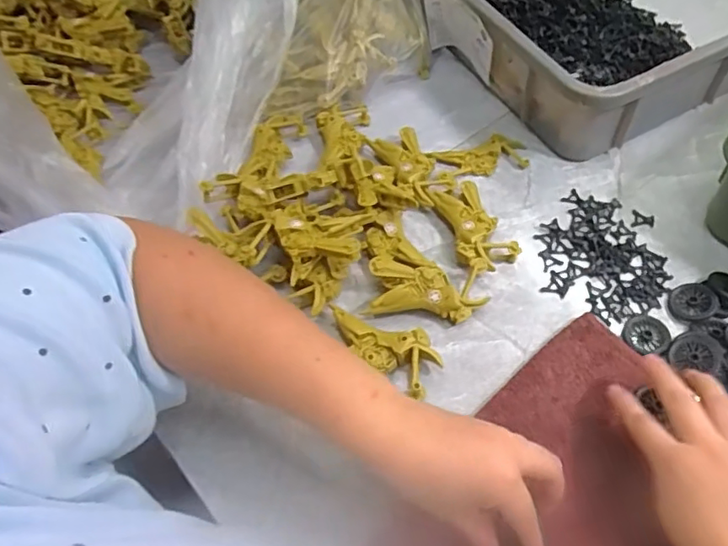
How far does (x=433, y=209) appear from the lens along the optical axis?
0.548m

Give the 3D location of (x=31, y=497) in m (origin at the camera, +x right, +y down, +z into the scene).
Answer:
(-0.142, 0.097, 0.265)

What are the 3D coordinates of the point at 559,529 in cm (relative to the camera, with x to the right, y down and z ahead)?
(13.3, 17.4, 37.9)

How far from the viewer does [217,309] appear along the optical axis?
36.1 cm

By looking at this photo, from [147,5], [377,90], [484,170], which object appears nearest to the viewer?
[484,170]

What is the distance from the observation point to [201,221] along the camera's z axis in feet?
1.698

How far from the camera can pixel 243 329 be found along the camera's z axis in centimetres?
35.4

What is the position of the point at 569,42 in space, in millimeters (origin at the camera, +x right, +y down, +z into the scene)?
(245, -273, 681)

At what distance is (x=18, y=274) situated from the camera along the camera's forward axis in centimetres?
30.9

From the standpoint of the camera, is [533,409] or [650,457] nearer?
[650,457]

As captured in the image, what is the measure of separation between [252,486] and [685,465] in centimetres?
29.5

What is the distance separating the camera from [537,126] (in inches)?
23.84

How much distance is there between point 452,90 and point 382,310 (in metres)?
0.317

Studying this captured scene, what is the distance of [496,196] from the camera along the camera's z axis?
569mm

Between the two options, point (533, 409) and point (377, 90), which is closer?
point (533, 409)

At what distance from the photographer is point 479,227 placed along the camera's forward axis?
521 mm

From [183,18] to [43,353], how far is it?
1.794 feet

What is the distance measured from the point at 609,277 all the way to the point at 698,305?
0.076m

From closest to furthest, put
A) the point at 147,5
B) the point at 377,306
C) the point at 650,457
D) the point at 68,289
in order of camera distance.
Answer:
the point at 68,289, the point at 650,457, the point at 377,306, the point at 147,5

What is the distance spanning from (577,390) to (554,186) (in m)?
0.222

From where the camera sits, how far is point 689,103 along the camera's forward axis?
60.5 cm

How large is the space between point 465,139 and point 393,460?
38.3cm

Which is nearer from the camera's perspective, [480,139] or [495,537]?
[495,537]
